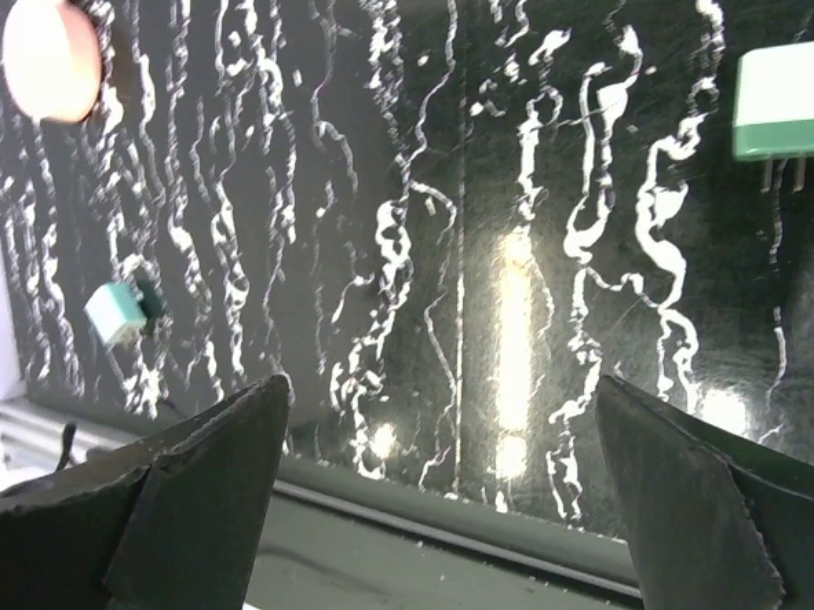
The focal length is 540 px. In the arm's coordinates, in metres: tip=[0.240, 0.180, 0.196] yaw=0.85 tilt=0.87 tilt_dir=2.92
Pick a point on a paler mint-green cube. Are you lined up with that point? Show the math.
Paler mint-green cube: pixel (794, 87)
Where the gripper would land, going straight down: (600, 315)
Error right in the picture ≈ 0.085 m
Error up in the picture ≈ 0.106 m
Picture right, in the arm's axes = (cos(yaw), sin(yaw)) = (cos(0.85), sin(0.85)) = (0.660, 0.751)
Picture up, in the arm's axes = (-sin(yaw), cos(yaw)) = (-0.751, 0.660)
Move = error right × picture right + error up × picture up = 0.085 × (0.660, 0.751) + 0.106 × (-0.751, 0.660) = (-0.024, 0.134) m
Target = tip + move = (0.240, 0.180) + (-0.024, 0.134) = (0.216, 0.314) m
Length of the move = √((-0.024)² + 0.134²) = 0.136 m
Lined up (within 0.02 m)? 0.136 ≥ 0.02, so no
